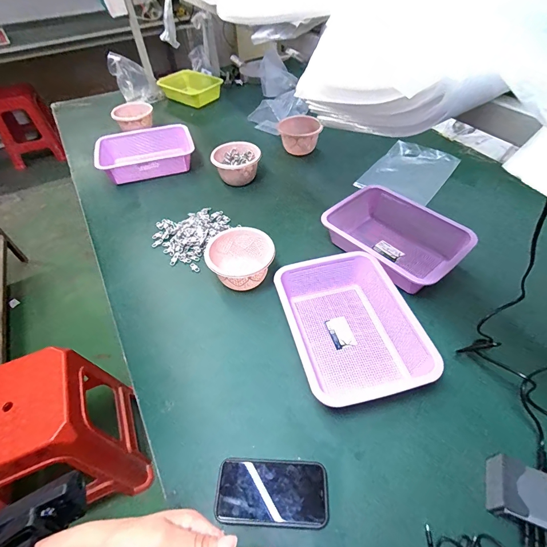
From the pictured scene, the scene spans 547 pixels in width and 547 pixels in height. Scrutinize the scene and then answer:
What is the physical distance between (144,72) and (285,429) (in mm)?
1450

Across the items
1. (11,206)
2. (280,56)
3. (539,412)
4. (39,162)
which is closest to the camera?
(539,412)

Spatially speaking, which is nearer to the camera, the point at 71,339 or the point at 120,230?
the point at 120,230

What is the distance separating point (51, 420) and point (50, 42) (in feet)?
5.22

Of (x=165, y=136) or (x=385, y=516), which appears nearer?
(x=385, y=516)

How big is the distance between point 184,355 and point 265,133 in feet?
2.91

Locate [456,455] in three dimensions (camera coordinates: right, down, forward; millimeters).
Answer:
(282, 280, 510)

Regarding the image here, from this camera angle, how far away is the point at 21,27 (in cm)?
145.1

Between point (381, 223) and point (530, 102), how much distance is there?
0.59 metres

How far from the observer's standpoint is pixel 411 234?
0.80 metres

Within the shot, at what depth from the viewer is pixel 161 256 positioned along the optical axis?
811 millimetres

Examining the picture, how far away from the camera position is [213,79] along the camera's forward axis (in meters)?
1.35

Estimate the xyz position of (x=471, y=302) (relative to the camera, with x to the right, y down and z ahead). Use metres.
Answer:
(0.406, 0.060, 0.678)

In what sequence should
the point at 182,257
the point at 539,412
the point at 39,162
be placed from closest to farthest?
the point at 539,412 → the point at 182,257 → the point at 39,162

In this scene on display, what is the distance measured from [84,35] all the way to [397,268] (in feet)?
5.60

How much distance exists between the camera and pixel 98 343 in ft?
4.63

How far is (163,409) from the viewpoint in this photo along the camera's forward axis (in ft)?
1.86

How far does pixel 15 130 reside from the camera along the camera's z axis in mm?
1931

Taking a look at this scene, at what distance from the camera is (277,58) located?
128.2 centimetres

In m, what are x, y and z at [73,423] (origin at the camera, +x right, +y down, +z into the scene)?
(-0.482, 0.360, 0.798)

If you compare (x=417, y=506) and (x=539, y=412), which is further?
(x=539, y=412)

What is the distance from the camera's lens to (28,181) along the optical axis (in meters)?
2.01

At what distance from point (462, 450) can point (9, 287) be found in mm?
1855
